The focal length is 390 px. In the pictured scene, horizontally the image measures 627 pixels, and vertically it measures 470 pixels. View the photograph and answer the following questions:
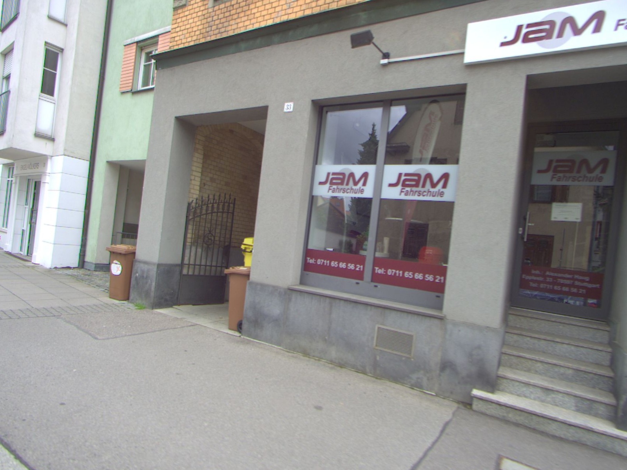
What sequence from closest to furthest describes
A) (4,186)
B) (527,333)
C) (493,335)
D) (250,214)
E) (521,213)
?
1. (493,335)
2. (527,333)
3. (521,213)
4. (250,214)
5. (4,186)

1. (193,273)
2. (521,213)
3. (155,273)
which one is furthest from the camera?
(193,273)

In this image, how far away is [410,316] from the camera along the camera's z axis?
4.17 meters

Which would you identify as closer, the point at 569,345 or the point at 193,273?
the point at 569,345

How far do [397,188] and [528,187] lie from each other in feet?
5.64

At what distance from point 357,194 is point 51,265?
812 cm

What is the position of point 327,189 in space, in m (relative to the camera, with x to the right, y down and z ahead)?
(0.18, -0.58, 5.16)

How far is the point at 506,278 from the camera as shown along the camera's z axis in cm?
385

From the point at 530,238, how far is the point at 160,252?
18.1 feet

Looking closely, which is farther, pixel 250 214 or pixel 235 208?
pixel 250 214

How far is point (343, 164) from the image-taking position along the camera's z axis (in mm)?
5991

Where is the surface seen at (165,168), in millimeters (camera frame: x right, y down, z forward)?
(-2485, -1077, 6522)

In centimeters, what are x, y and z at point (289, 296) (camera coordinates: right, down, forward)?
(-32, 77, 501)

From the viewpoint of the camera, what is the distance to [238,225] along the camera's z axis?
838 cm

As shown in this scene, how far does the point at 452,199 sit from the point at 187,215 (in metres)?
4.59

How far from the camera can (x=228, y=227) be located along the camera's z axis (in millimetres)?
8000

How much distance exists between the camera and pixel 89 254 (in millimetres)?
9628

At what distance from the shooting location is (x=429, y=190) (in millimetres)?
4447

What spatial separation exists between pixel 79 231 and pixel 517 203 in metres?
9.72

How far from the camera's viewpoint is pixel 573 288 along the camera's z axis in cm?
458

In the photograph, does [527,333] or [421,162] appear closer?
[527,333]

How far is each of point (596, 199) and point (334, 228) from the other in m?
5.13

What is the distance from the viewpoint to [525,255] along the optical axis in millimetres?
4876
